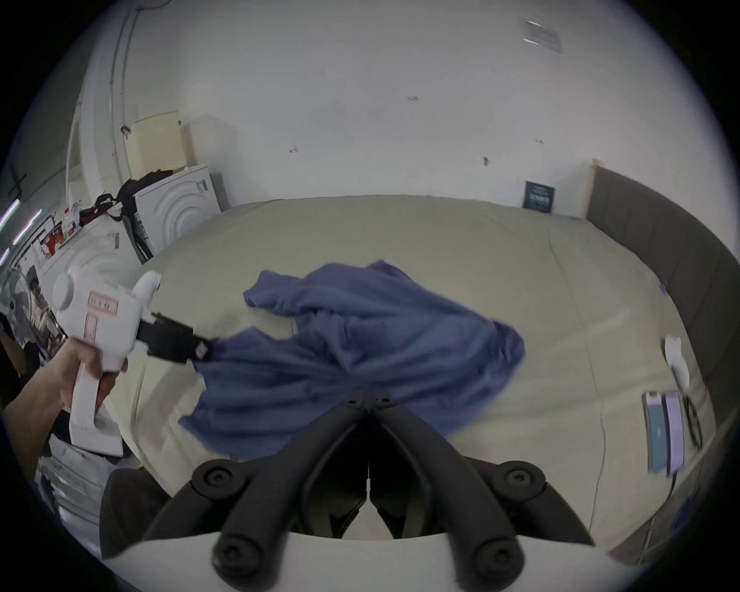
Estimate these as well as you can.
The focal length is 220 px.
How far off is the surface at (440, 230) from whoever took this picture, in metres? Looks like 0.574 metres.
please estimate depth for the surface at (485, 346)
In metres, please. Around 0.244 metres.
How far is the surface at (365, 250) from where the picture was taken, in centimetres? 50.1 centimetres.
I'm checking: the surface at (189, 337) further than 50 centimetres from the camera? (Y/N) N
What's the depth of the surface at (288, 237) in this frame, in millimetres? I'd say 600 millimetres.
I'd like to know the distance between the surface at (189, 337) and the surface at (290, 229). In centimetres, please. Best guess: 50.2 centimetres.
